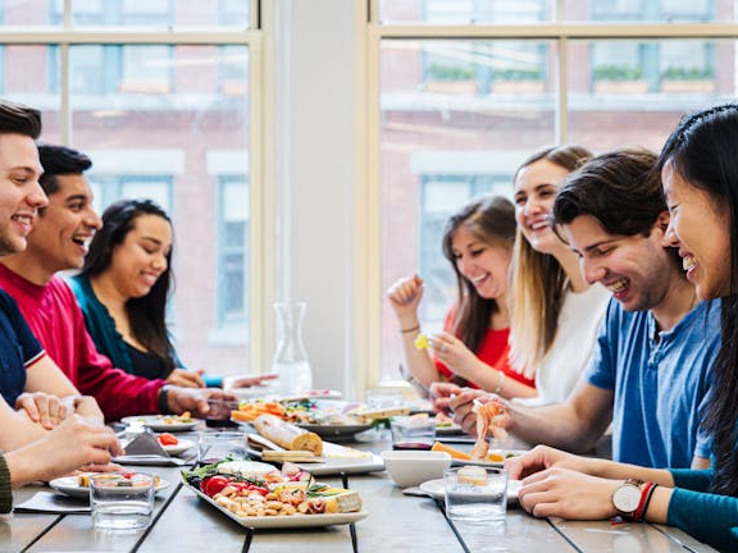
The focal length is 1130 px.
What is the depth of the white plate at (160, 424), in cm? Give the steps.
Edges: (121, 422), (201, 422)
Physical span ≈ 19.9 cm
Span in the image = 201 − 121 = 80 px
Depth = focal length × physical span / span in the image = 1130 × 19.9 / 80 = 281.1 cm
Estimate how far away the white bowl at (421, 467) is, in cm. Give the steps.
Edges: (382, 460), (452, 460)
Physical span ≈ 11.7 cm
Span in the image = 452 − 382 = 70 px
Depth = focal length × physical span / span in the image = 1130 × 11.7 / 70 = 188.9 cm
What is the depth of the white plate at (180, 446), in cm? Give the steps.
Edges: (166, 452), (195, 442)
Physical span ≈ 6.3 cm
Span in the image = √((195 − 166)² + (452 − 442)²) = 31 px
Depth = focal length × physical span / span in the image = 1130 × 6.3 / 31 = 229.6 cm
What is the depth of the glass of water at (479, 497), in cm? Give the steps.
Edges: (444, 493), (507, 493)
Physical span ≈ 9.2 cm
Span in the image = 507 − 444 = 63 px
Depth = focal length × physical span / span in the image = 1130 × 9.2 / 63 = 165.0 cm
